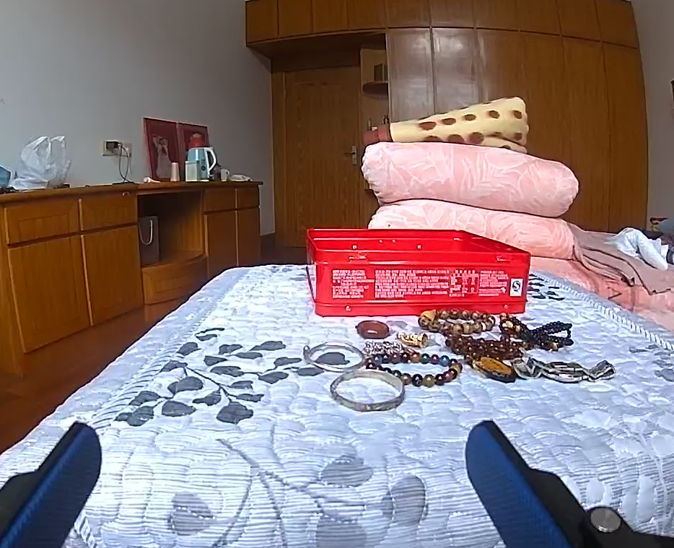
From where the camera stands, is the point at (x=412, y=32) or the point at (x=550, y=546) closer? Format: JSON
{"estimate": "point at (x=550, y=546)"}
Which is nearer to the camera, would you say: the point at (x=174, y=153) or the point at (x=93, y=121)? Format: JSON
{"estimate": "point at (x=93, y=121)"}
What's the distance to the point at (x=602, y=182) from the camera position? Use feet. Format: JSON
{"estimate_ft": 10.6}
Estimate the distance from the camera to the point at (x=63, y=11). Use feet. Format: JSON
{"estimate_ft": 5.8}
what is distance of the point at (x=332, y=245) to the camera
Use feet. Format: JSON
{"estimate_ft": 2.2}
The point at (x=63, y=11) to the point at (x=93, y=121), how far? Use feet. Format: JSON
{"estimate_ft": 2.3}
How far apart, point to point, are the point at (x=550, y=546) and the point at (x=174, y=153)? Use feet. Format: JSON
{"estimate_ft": 10.5}
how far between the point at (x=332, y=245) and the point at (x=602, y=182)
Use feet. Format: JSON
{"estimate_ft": 11.5}
